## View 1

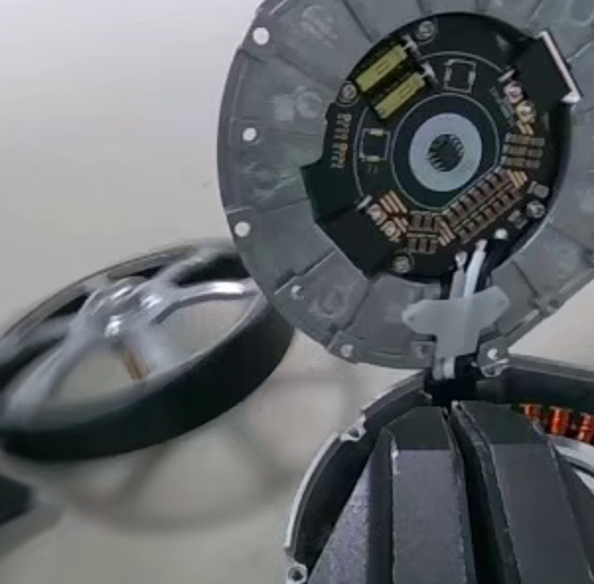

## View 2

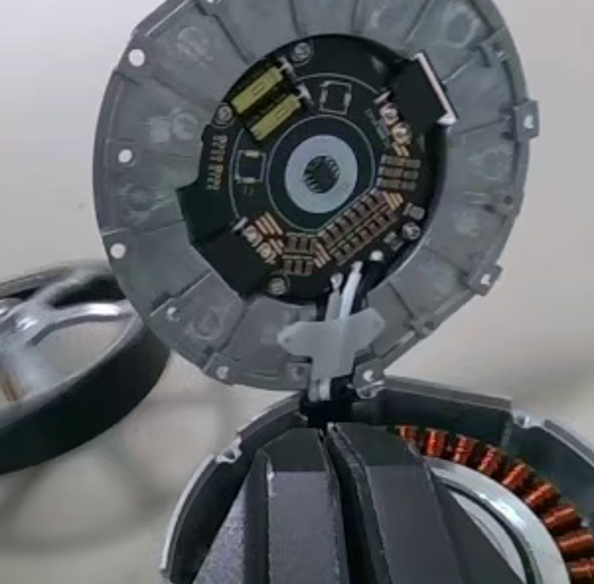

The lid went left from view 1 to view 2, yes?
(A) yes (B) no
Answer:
A
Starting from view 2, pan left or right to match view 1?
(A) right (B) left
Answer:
B
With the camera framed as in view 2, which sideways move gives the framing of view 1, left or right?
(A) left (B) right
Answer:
A
